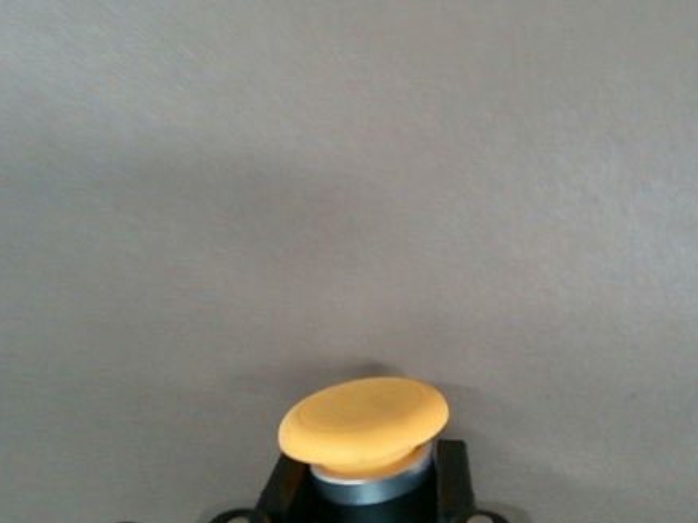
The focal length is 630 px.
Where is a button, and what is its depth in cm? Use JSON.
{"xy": [364, 427], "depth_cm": 13.2}
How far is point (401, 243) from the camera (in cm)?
16.3
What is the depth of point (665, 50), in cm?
16.0
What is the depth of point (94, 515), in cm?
16.9
